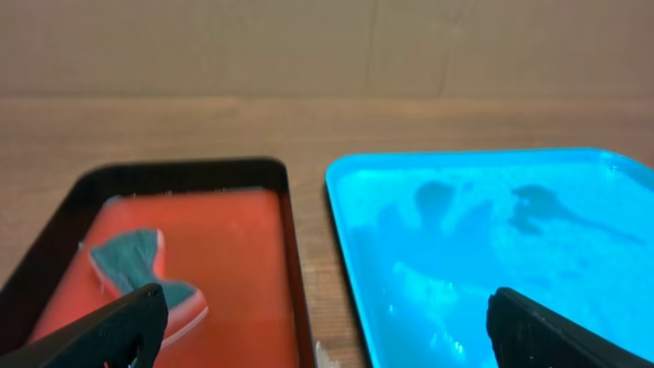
What is the projected distance from the fingertips to the tray at pixel (x=468, y=223) along the approach direction? A rough figure will do. Spell it out. Answer: twenty-one centimetres
What is the projected distance from the fingertips to the sponge along the approach direction? A rough figure will do. Spell it out. Answer: twelve centimetres
Is the gripper currently to the right of the sponge, so that it must move left? (yes/no) Answer: yes
Work out how far left or right the tray at pixel (x=468, y=223) is from the claw. A rough figure will do. Spell it out. Answer: right: fourteen centimetres
